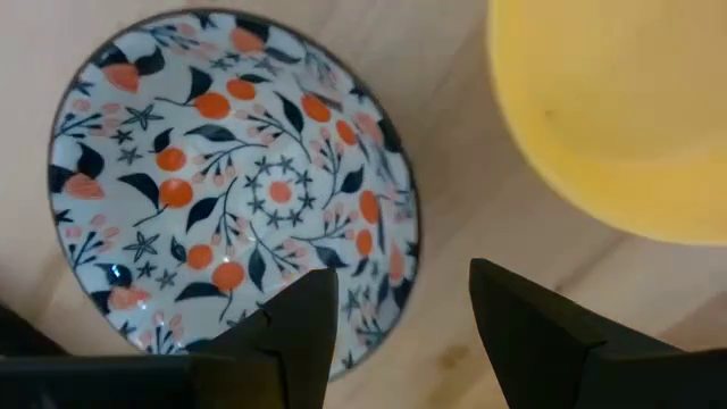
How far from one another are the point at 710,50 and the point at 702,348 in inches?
4.64

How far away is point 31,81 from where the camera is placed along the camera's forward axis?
0.174 m

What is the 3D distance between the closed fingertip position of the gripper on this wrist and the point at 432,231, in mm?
53

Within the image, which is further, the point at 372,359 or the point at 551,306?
the point at 372,359

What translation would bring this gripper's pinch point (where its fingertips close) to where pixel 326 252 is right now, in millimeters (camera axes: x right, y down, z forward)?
(-28, 1, 52)

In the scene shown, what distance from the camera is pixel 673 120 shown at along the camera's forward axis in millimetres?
129

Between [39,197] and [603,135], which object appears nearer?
[603,135]

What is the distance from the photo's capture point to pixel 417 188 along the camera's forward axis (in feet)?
0.504

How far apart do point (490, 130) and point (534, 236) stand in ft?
0.158

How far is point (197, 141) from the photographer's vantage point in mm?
154

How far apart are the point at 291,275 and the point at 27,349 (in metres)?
0.183

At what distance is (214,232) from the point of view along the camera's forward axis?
0.166 meters

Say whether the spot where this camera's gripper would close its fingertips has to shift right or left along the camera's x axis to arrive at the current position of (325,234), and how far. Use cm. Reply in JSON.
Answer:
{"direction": "left", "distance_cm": 2.8}

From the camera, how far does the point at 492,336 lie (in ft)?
0.295

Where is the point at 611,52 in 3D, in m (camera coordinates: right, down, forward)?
(0.085, -0.054, 0.126)

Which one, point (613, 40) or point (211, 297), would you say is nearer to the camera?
point (613, 40)

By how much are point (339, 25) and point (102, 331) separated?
21.7 cm

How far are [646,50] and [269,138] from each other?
141mm

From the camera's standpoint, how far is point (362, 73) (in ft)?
0.473

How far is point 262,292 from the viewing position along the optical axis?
170 millimetres

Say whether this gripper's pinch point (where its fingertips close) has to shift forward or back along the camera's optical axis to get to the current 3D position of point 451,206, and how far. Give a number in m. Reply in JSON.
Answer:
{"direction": "forward", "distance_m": 0.044}

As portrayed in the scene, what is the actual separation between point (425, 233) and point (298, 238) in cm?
5.6

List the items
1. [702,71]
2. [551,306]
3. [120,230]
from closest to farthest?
[551,306]
[702,71]
[120,230]

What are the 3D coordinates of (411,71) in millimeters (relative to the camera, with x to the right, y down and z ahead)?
(17, -52, 141)

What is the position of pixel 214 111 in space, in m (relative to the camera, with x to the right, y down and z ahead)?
(-0.061, -0.039, 0.148)

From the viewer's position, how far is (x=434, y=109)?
5.64 inches

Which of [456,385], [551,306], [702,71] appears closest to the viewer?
[551,306]
